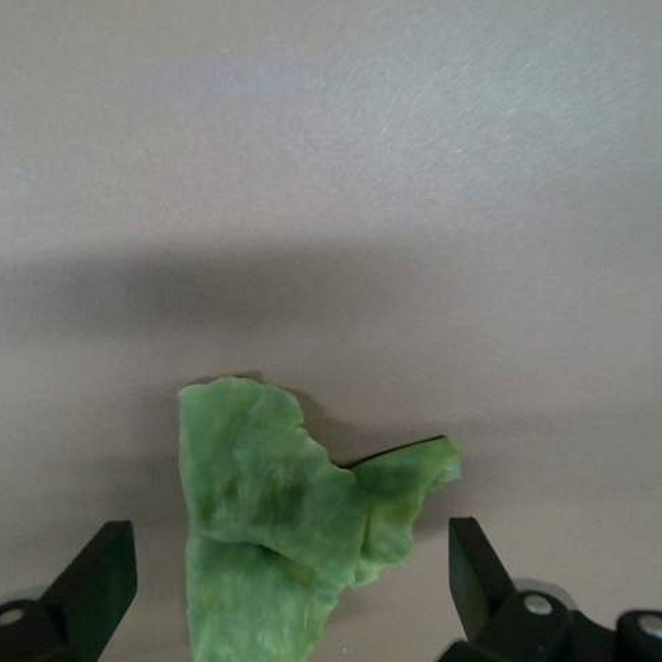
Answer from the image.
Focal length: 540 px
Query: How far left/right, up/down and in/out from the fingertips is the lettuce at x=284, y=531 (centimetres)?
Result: Left 0.5 centimeters, down 1.6 centimeters, forward 2.8 centimeters.
